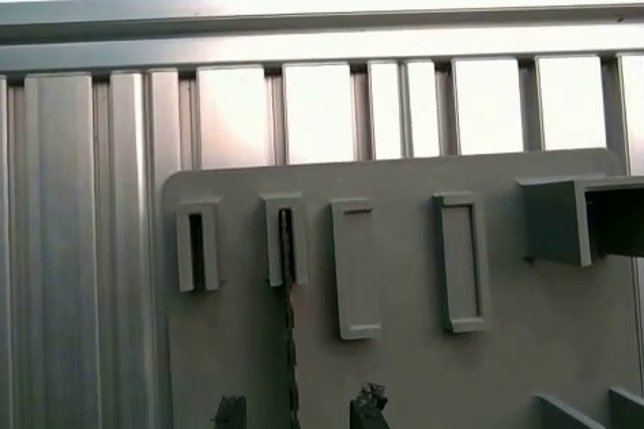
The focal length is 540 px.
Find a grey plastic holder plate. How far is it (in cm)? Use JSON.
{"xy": [558, 335], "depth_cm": 24.1}
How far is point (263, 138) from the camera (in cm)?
24.8
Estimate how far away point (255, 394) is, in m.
0.237
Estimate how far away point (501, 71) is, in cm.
25.2
